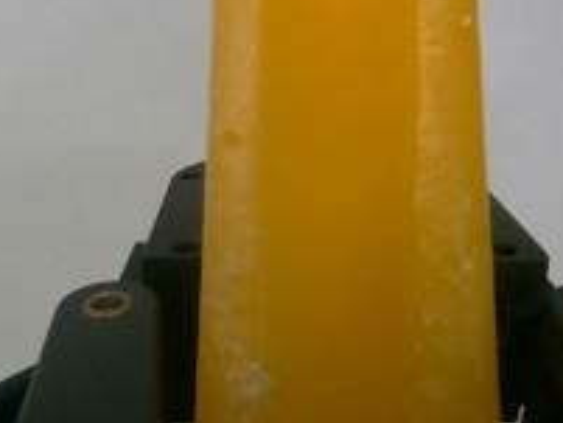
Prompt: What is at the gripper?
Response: A long, smooth yellow-orange object.

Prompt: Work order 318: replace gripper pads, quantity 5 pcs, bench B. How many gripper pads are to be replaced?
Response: The work order calls for 5 pcs.

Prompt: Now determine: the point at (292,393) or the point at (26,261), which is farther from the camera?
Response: the point at (26,261)

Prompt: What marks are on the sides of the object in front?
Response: Its sides have whitish, cloudy scuff-like patches.

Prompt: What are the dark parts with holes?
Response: They look like parts of the robot's gripper.

